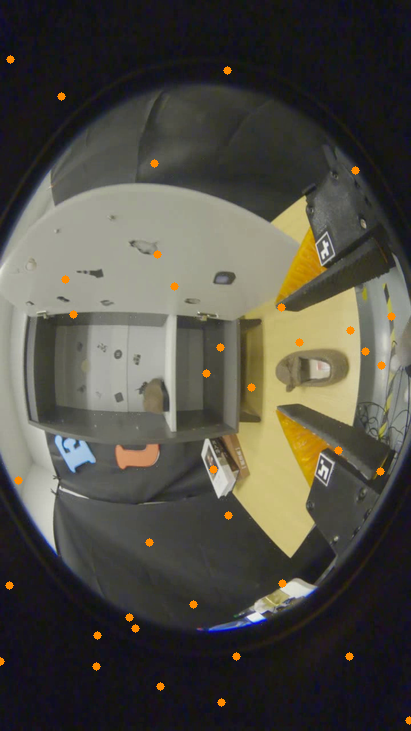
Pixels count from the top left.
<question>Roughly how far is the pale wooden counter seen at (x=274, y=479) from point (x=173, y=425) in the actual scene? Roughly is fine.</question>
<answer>40 cm</answer>
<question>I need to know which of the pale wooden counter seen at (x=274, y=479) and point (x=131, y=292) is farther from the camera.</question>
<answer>the pale wooden counter seen at (x=274, y=479)</answer>
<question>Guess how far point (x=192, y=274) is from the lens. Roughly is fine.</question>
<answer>28 cm</answer>
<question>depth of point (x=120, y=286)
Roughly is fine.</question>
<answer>29 cm</answer>
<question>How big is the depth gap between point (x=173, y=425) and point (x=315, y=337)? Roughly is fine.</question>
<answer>11 cm</answer>
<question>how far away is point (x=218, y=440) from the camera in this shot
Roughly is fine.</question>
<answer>76 cm</answer>
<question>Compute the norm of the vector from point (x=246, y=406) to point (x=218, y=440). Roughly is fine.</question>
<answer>21 cm</answer>
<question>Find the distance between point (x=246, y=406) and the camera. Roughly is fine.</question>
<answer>72 cm</answer>
